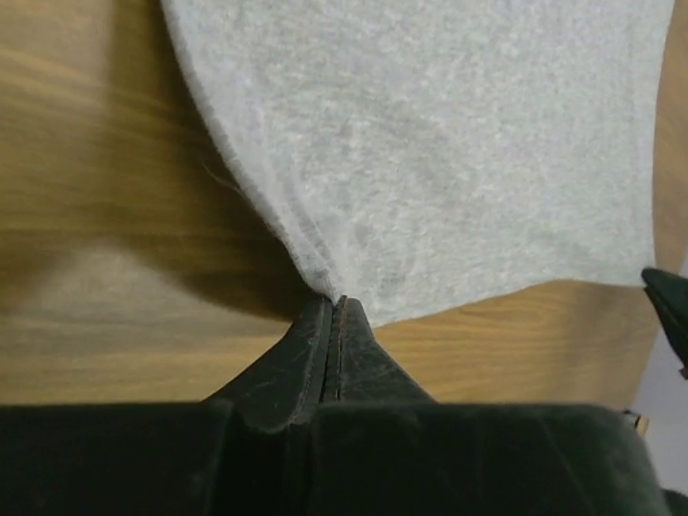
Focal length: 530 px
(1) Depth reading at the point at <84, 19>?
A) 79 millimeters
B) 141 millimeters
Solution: B
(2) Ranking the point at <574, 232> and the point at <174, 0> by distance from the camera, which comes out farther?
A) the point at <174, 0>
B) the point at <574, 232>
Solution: B
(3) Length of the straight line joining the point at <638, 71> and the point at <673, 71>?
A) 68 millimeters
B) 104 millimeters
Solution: B
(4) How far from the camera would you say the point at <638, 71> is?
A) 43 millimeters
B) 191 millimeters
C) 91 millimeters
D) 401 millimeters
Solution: D
